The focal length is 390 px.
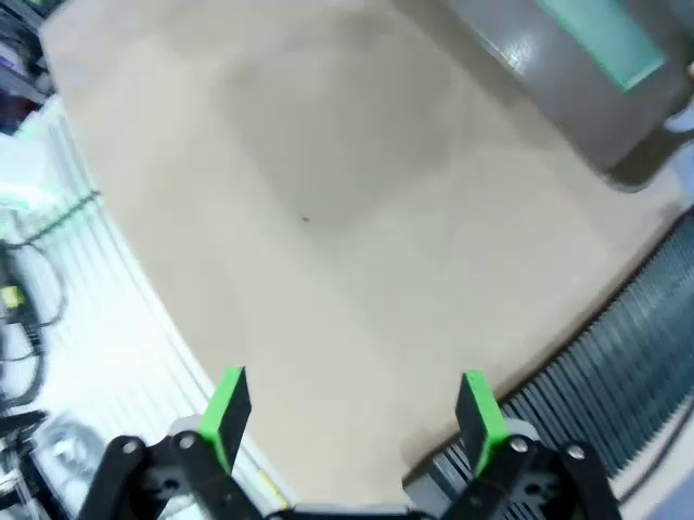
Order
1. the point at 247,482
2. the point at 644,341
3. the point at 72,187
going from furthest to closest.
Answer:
the point at 72,187, the point at 247,482, the point at 644,341

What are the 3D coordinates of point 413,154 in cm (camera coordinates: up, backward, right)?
(11.8, -38.3, 6.9)

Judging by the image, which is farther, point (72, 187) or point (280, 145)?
point (72, 187)

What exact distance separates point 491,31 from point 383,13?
0.840 ft

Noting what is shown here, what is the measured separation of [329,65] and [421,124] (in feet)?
0.410

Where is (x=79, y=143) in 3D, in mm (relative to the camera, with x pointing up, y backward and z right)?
(169, -418, -360)

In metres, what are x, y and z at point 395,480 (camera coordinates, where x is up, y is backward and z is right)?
(-0.222, -0.364, 0.051)

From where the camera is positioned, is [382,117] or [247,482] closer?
[382,117]

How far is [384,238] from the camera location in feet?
1.249

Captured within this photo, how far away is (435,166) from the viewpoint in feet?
1.249

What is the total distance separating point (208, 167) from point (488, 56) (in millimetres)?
344

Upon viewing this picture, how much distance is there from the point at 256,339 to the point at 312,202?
0.497ft

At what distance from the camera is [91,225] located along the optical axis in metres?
0.548

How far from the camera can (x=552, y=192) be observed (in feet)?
1.213

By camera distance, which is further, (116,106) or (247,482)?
(247,482)

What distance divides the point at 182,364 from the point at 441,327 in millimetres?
378

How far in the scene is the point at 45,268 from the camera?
21.85 inches

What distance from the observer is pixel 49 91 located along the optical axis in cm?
125.3

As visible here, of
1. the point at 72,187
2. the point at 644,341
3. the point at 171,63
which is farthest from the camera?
the point at 72,187

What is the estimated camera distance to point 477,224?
374 mm

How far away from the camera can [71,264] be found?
55.0 centimetres

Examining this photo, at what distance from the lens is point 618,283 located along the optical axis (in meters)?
0.357

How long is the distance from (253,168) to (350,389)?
0.250 meters
